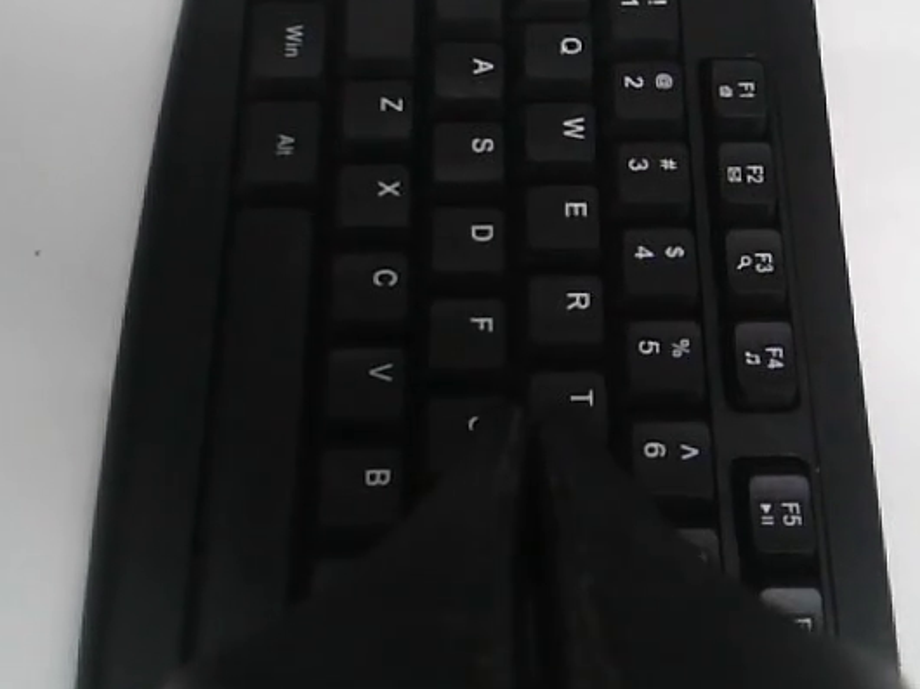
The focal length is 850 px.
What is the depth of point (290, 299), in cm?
16.6
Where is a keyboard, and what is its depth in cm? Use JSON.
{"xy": [492, 150], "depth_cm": 17.6}
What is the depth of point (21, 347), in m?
0.18
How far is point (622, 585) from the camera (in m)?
0.07
